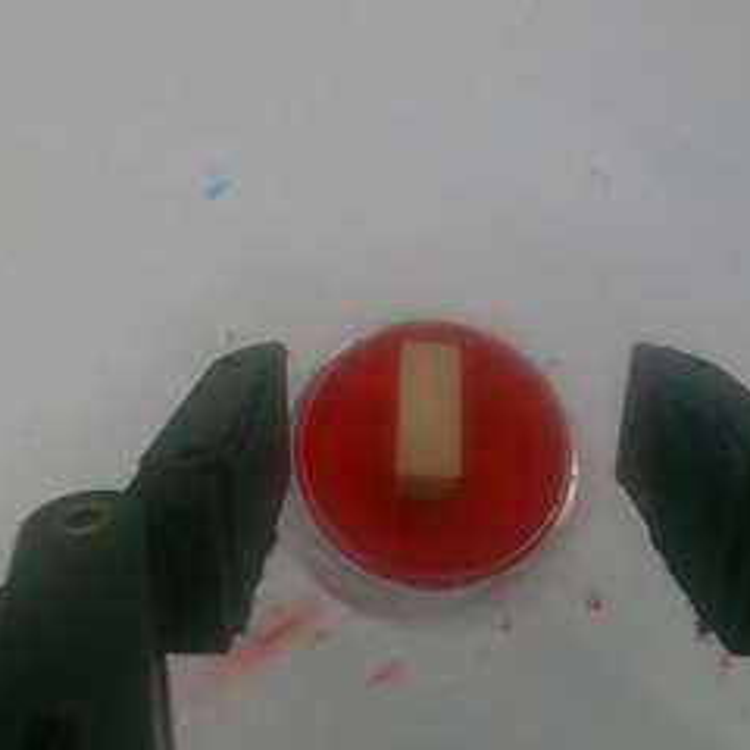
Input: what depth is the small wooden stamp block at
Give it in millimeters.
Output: ~165 millimetres
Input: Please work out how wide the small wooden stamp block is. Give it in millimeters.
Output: ~15 millimetres
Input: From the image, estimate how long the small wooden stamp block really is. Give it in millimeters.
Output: ~38 millimetres
